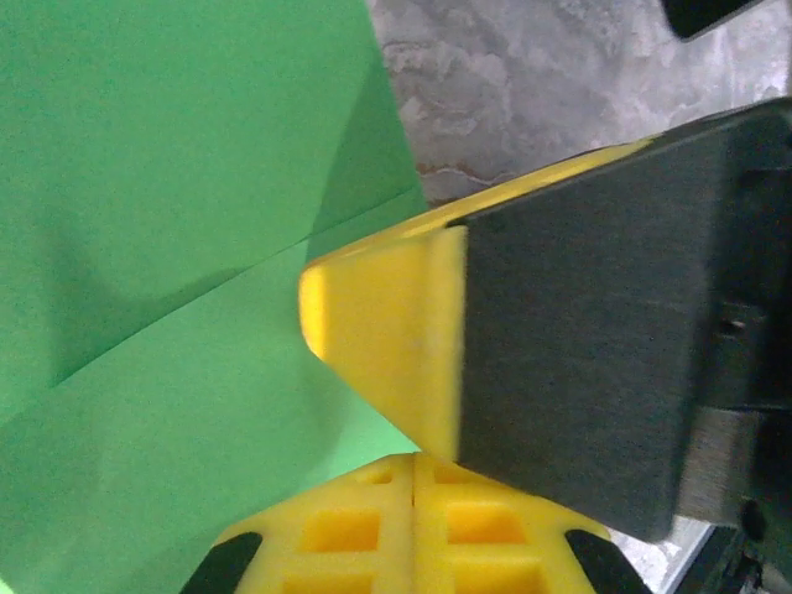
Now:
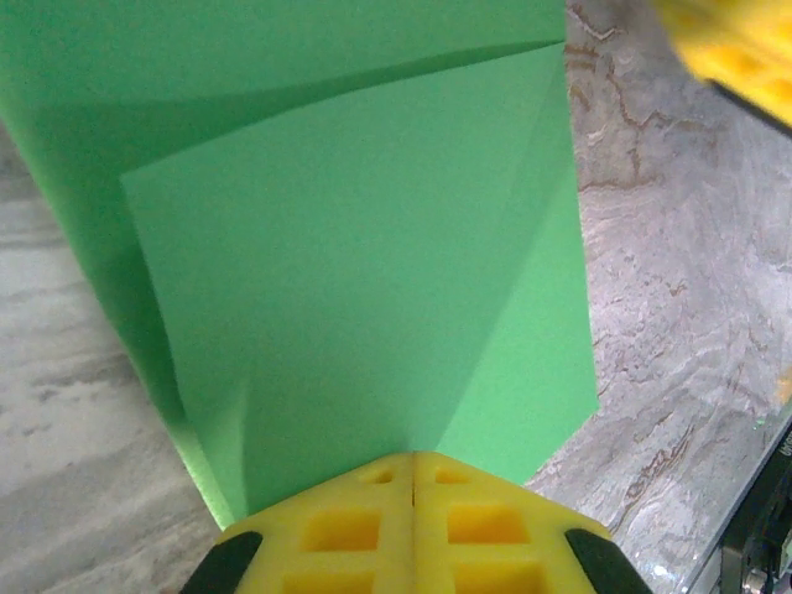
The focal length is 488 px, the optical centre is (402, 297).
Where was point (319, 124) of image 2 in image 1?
[199, 318]
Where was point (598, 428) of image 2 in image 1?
hidden
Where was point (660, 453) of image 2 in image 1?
hidden
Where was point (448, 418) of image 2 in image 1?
hidden
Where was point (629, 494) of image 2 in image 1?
hidden
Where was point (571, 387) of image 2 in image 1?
hidden
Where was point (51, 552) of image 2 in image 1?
out of view
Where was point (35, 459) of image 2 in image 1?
out of view
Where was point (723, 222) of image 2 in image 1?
hidden
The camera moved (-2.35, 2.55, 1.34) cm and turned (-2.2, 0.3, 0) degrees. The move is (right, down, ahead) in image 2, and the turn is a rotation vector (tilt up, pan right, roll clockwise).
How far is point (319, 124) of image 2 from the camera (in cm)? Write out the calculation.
Match in image 1: (199, 318)
Lens distortion: small
Corrected for the turn = (199, 318) rotated by (2.2, -0.3, 0) degrees = (196, 299)
Parallax in y = 299 - 124 = 175 px
Pixels from centre = 299 - 297 = 2 px
Depth = (focal length * move down - pixels from centre * move ahead) / parallax = (488 * 2.55 - 2 * 1.34) / 175 = (1244.4 - 2.68) / 175 = 1241.72 / 175 = 7.1 cm
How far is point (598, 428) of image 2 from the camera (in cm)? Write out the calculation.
Match in image 1: hidden, so can't triangulate
Depth: about 14.1 cm
